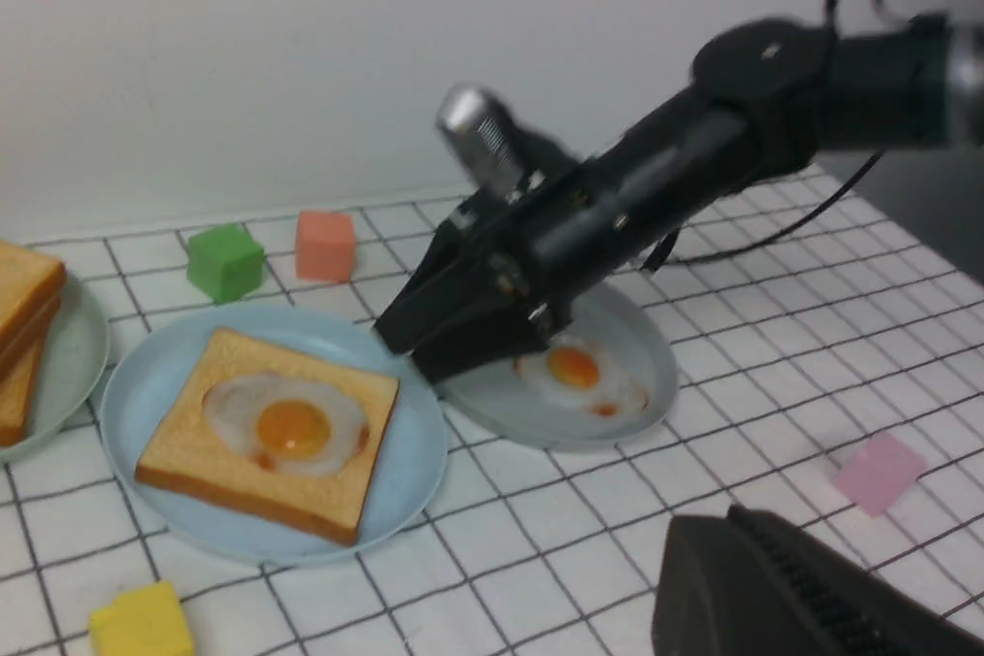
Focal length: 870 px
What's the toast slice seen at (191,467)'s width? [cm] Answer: 11
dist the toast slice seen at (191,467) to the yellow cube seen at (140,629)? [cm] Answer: 10
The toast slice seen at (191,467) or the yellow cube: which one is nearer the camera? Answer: yellow cube
